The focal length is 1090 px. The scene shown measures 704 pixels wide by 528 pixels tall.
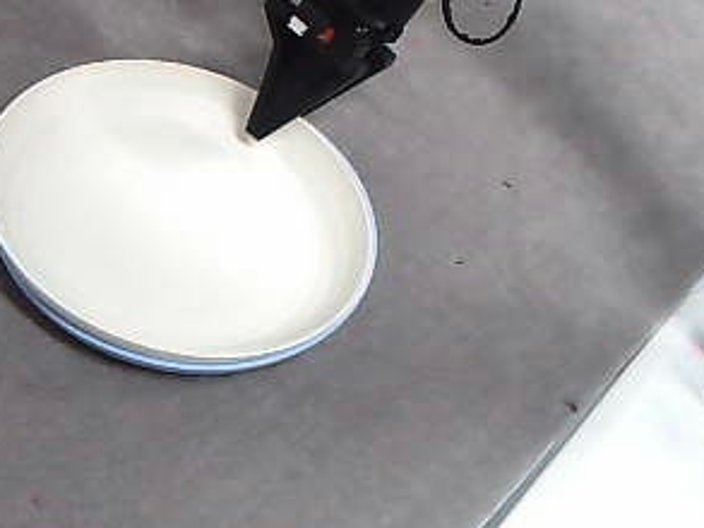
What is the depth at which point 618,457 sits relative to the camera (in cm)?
57.8

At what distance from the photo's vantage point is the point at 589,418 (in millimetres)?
591

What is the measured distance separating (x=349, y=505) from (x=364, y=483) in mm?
14

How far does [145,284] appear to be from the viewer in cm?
55.5

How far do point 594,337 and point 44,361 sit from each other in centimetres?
30.6

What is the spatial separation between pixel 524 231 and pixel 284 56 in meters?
0.185

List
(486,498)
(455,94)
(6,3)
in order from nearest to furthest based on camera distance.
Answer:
(486,498)
(6,3)
(455,94)

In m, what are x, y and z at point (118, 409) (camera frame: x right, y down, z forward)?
(-0.109, 0.068, 0.516)

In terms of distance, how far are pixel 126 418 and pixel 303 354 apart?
0.323 feet

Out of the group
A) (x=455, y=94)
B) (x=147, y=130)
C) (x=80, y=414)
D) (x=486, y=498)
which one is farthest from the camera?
(x=455, y=94)

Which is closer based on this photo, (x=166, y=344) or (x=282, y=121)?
(x=166, y=344)

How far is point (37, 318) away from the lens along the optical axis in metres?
0.535

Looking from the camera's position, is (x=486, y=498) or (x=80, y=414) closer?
(x=80, y=414)

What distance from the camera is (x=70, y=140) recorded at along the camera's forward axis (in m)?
0.589

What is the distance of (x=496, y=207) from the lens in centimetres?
67.4

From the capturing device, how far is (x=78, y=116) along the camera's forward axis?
0.597 m

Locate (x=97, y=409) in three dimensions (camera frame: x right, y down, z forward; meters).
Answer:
(-0.118, 0.067, 0.513)

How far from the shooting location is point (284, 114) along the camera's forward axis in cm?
61.6

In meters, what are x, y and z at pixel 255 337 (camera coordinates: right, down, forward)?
(-0.048, 0.037, 0.551)

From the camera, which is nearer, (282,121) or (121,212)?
(121,212)

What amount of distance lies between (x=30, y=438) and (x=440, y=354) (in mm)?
216

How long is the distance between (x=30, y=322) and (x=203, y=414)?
94mm

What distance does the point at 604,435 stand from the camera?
1.916 ft
